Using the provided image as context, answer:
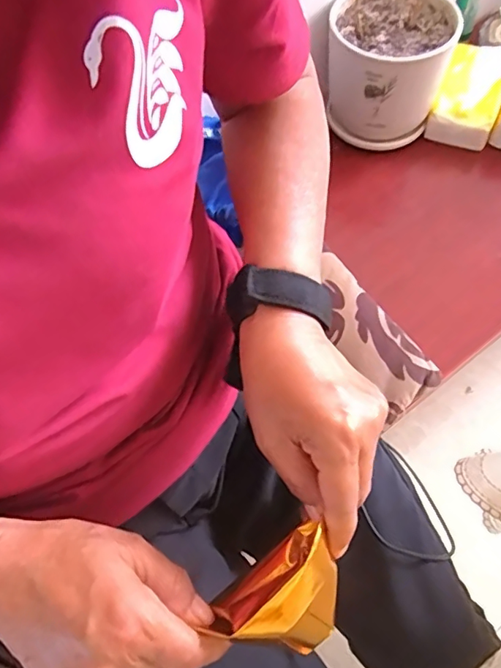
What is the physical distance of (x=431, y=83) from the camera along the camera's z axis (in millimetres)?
676

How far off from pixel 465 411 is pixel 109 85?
85.0cm

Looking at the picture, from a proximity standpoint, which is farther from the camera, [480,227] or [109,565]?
[480,227]

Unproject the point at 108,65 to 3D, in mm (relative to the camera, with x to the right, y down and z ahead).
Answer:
(-46, -87, 165)

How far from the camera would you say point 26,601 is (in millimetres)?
240

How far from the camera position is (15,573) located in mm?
246

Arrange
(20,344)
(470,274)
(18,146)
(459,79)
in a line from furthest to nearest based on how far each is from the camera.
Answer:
1. (459,79)
2. (470,274)
3. (20,344)
4. (18,146)

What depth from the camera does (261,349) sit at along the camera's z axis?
0.275 m

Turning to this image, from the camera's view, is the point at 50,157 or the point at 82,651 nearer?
the point at 50,157

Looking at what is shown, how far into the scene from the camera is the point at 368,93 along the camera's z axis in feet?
2.177

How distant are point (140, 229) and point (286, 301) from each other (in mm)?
106

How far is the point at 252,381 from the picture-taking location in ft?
0.903

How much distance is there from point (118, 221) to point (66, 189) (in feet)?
0.072

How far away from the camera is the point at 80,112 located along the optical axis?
168mm

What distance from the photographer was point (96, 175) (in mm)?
177

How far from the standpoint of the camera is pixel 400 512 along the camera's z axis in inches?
16.67

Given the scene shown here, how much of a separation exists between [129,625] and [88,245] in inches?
6.87

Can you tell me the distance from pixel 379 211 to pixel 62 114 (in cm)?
59.0

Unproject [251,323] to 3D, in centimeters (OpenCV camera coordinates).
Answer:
(0.1, -0.6, 28.4)

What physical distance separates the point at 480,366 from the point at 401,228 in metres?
0.354

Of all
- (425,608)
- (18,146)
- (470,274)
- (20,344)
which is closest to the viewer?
(18,146)

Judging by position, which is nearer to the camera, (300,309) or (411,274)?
(300,309)

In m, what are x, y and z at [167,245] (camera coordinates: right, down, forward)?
(-0.036, -0.039, 0.220)
